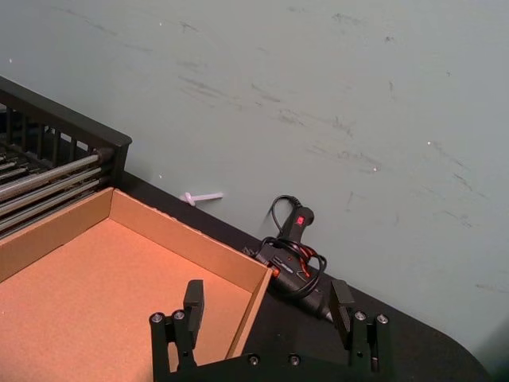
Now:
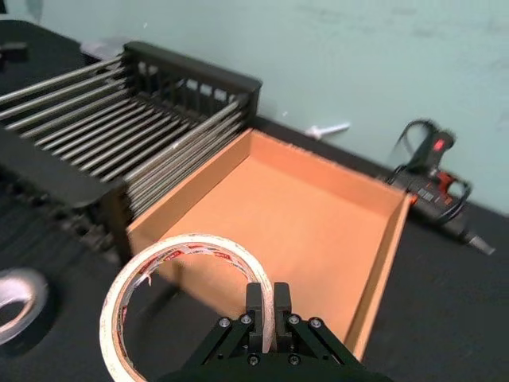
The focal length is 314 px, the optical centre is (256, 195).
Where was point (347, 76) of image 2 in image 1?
[221, 148]
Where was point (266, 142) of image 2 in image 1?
[130, 204]
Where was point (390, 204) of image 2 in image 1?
[254, 276]
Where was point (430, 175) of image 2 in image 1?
[292, 249]
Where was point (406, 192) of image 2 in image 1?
[268, 265]
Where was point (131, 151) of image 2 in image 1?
out of view
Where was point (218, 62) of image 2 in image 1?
[92, 114]
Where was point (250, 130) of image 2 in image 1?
[110, 189]
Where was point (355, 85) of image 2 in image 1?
[229, 157]
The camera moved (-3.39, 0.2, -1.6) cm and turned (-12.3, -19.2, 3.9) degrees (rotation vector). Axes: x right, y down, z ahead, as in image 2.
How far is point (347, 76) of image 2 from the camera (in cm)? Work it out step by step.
Match in image 1: (221, 148)
Lens distortion: small
With the camera's turn undone = (221, 148) rotated by (12.3, 19.2, -3.9) degrees = (323, 72)
Parallax in x = 323 − 347 = -24 px
Pixels from centre = 323 − 256 = 67 px
Depth = (focal length × move right − pixels from centre × move ahead) ÷ parallax = (314 × (-3.39) − 67 × (-1.6)) ÷ (-24) = (-1064.46 − (-107.2)) ÷ (-24) = -957.26 ÷ (-24) = 39.9 cm
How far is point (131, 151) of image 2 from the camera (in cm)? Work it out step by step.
Match in image 1: out of view, so can't triangulate
Depth by eye ≈ 37.6 cm
